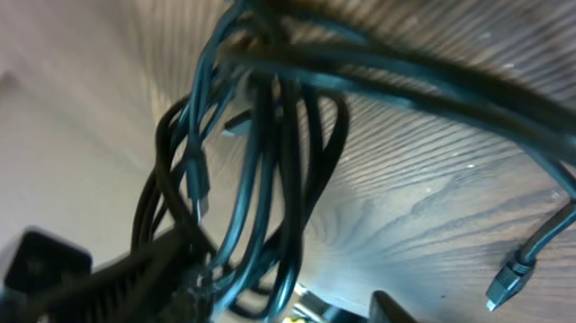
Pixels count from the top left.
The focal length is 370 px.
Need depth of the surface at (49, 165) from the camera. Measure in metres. 0.753
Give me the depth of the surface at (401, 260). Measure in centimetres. 26.2
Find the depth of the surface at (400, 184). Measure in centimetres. 17.5
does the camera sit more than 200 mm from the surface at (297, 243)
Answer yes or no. no
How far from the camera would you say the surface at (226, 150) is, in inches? 11.7
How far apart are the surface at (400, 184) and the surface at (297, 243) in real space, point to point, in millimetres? 76
